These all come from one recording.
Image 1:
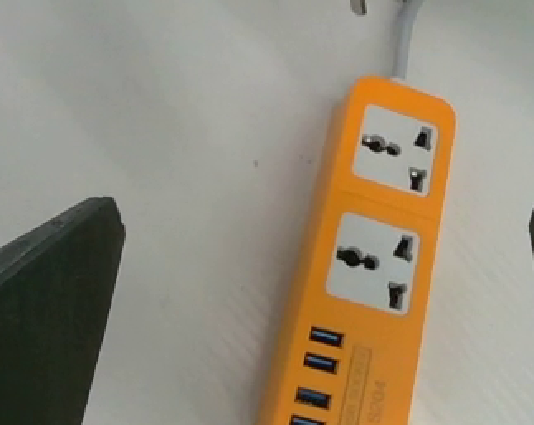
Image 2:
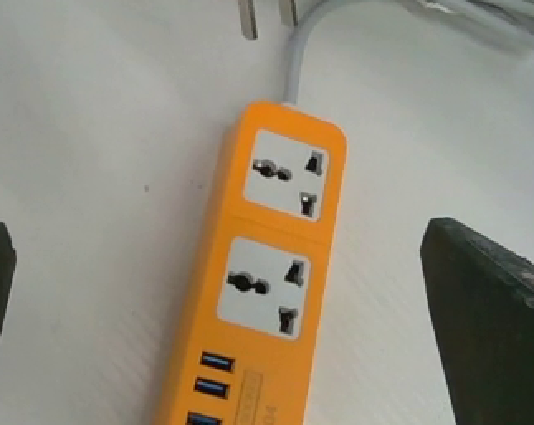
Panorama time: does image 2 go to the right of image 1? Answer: yes
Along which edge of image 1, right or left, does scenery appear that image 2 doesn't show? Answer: left
